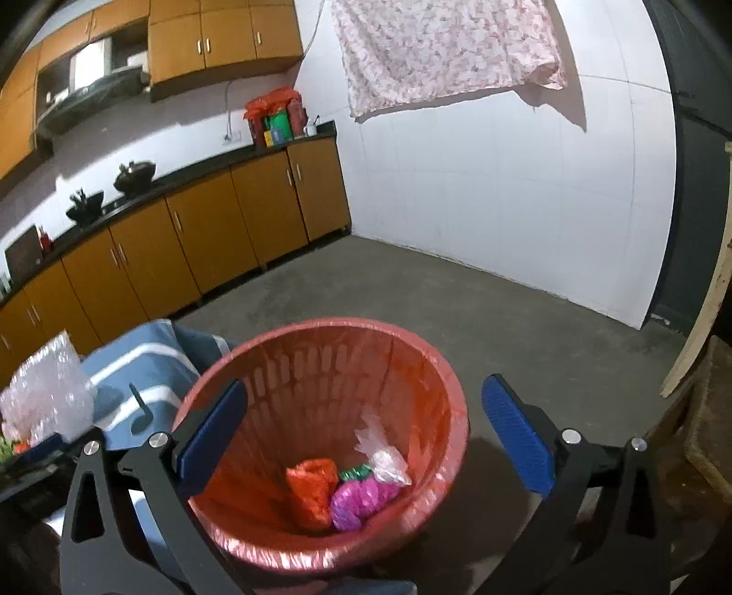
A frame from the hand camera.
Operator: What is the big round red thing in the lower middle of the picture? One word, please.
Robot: Basket
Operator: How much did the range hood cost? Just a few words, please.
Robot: Can't tell from the photo.
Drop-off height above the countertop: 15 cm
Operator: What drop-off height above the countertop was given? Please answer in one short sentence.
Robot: The given drop-off height is 15 cm.
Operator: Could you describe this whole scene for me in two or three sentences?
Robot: This is a kitchen with brown cabinets, a dark countertop and pale walls, with a patterned cloth hanging on one of them. In the foreground, a gripper with blue pads is held around a large red container that has a few colorful bags inside. A blue and white striped cloth lies to the left, and the floor is plain grey.
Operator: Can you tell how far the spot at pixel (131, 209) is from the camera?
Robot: about 43.0 in
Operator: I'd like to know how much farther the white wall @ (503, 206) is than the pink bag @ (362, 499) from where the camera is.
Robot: about 30.4 in
